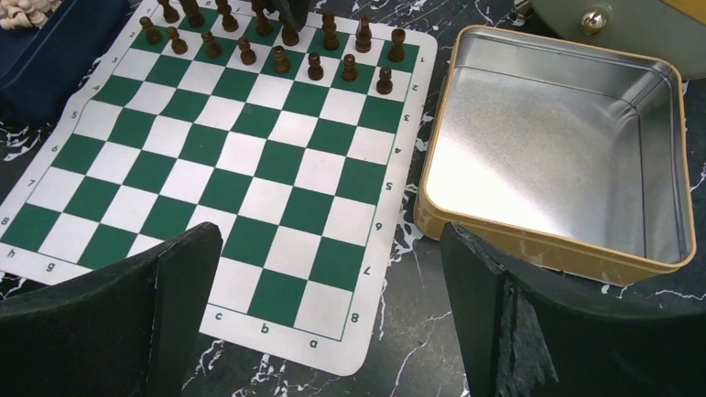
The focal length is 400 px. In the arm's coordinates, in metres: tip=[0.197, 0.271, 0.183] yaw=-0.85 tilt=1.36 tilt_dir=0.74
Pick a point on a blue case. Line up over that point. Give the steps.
Blue case: at (23, 66)
Spot straight below the gripper: (349, 311)
Offset right in the picture ≈ -0.278 m
Offset up in the picture ≈ 0.199 m
Picture right, in the arm's axes = (cos(yaw), sin(yaw)) = (cos(-0.85), sin(-0.85)) = (0.660, -0.751)
Picture up, in the arm's axes = (-sin(yaw), cos(yaw)) = (0.751, 0.660)
Move = offset right × picture right + offset up × picture up = -0.278 × (0.660, -0.751) + 0.199 × (0.751, 0.660) = (-0.034, 0.340) m
Target = tip + move = (0.197, 0.271) + (-0.034, 0.340) = (0.163, 0.611) m
Length of the move = √((-0.034)² + 0.340²) = 0.342 m
Already lined up (within 0.02 m)? 0.342 ≥ 0.02, so no
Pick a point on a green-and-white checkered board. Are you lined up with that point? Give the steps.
Green-and-white checkered board: at (198, 139)
Spot straight below the gripper: (349, 311)
Offset right in the picture ≈ -0.136 m
Offset up in the picture ≈ 0.154 m
Picture right, in the arm's axes = (cos(yaw), sin(yaw)) = (cos(-0.85), sin(-0.85)) = (0.660, -0.751)
Picture up, in the arm's axes = (-sin(yaw), cos(yaw)) = (0.751, 0.660)
Move = offset right × picture right + offset up × picture up = -0.136 × (0.660, -0.751) + 0.154 × (0.751, 0.660) = (0.026, 0.204) m
Target = tip + move = (0.197, 0.271) + (0.026, 0.204) = (0.223, 0.475) m
Length of the move = √(0.026² + 0.204²) = 0.206 m
Lined up (within 0.02 m)? 0.206 ≥ 0.02, so no
